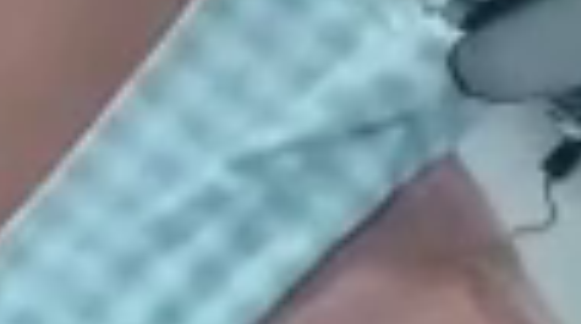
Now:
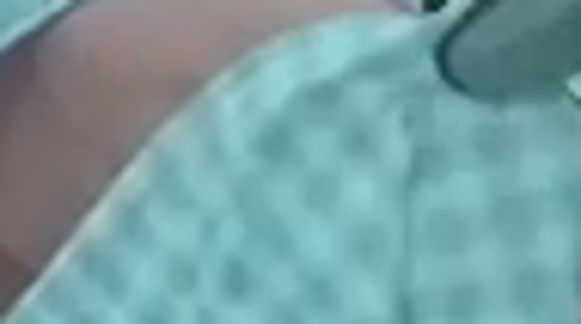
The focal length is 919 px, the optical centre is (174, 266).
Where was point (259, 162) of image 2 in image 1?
out of view
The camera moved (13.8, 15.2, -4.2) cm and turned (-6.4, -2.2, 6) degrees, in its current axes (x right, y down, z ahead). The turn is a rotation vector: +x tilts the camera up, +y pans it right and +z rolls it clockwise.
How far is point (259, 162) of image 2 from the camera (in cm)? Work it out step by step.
Match in image 1: out of view, so can't triangulate
Estimated depth ≈ 28.0 cm
